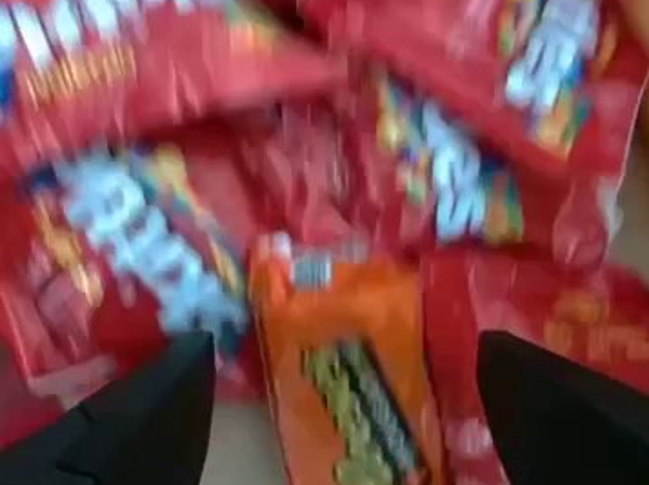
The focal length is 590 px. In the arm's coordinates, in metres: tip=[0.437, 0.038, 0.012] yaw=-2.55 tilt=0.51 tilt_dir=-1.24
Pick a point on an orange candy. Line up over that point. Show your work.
Orange candy: pixel (346, 391)
Where the gripper would land: (349, 345)
Offset right in the picture ≈ -0.001 m
Offset up in the picture ≈ -0.008 m
Picture right, in the arm's axes = (cos(yaw), sin(yaw)) = (cos(-2.55), sin(-2.55)) = (-0.830, -0.558)
Picture up, in the arm's axes = (-sin(yaw), cos(yaw)) = (0.558, -0.830)
Move = offset right * picture right + offset up * picture up = -0.001 * (-0.830, -0.558) + (-0.008) * (0.558, -0.830) = (-0.004, 0.007) m
New position = tip + move = (0.437, 0.038) + (-0.004, 0.007) = (0.433, 0.045) m
Length of the move = sqrt((-0.004)^2 + 0.007^2) = 0.008 m
Lined up to begin with (within 0.02 m)? 0.008 < 0.02, so yes
